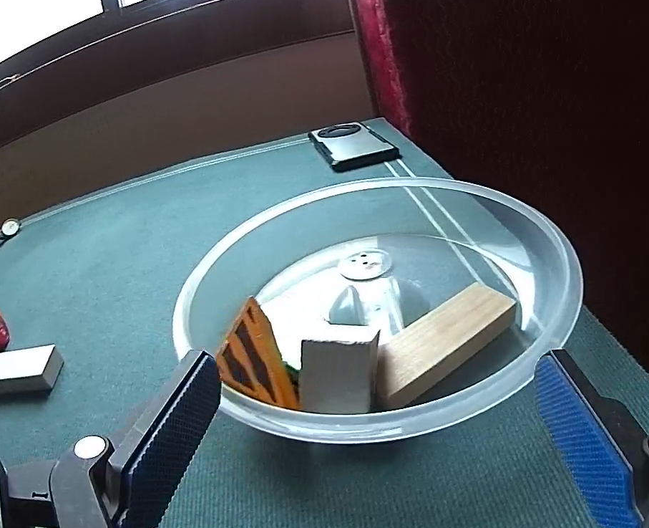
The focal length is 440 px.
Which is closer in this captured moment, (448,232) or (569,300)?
(569,300)

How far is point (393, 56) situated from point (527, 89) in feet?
0.611

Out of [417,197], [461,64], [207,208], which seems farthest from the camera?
[461,64]

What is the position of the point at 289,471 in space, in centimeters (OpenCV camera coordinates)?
(-1.8, 9.2, 18.1)

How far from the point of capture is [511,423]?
0.579 ft

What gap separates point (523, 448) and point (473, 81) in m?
0.468

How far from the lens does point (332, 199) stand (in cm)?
33.3

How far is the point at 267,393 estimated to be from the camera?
176 mm

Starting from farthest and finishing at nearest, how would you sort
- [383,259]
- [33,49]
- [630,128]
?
[33,49]
[630,128]
[383,259]

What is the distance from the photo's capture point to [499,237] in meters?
0.281

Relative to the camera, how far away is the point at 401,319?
0.246 meters

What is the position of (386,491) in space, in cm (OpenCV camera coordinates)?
(2.3, 9.4, 16.4)

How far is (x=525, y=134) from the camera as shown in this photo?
1.758 feet

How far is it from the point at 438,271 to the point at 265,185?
0.824ft

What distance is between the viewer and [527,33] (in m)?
0.471

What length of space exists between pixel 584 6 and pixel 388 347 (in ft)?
1.845

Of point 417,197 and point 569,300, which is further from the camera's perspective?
point 417,197

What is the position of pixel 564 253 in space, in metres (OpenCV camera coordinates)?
(0.125, -0.004, 0.207)

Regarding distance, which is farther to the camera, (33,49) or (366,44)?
(33,49)

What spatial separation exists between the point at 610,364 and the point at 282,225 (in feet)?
0.772

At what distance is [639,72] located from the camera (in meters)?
0.503

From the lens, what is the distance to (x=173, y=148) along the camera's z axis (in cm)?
75.9

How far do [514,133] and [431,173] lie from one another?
211 mm
